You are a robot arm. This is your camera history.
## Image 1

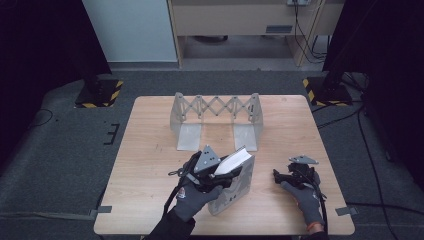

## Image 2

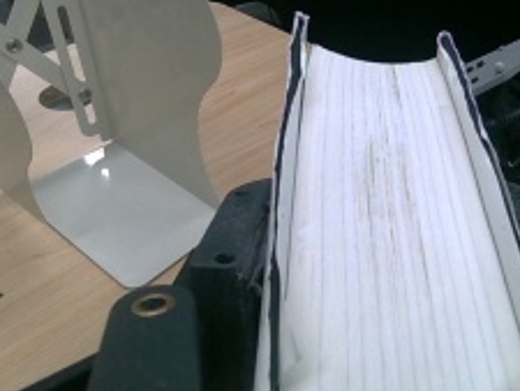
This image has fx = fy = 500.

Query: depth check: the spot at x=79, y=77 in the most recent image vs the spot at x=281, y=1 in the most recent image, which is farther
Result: spot at x=281, y=1 in the most recent image
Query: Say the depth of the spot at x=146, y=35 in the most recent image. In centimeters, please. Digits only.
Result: 31.5
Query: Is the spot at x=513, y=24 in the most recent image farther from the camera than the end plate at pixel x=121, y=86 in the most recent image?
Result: Yes.
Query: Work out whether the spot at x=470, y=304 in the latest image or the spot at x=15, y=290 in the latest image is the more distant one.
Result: spot at x=15, y=290 in the latest image
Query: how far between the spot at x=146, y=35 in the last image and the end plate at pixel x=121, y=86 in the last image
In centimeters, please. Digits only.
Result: 6.5
